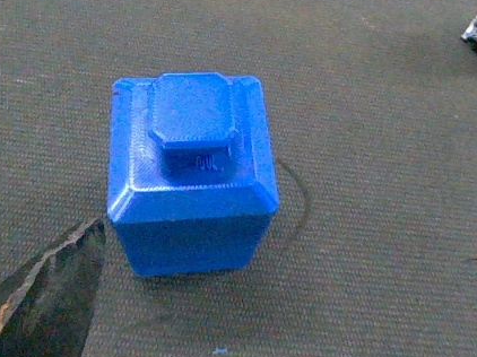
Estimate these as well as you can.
Looking at the blue bin at column 191, row 184, how wide is it? Report lengths in centimeters. Round it. Answer: 5 cm.
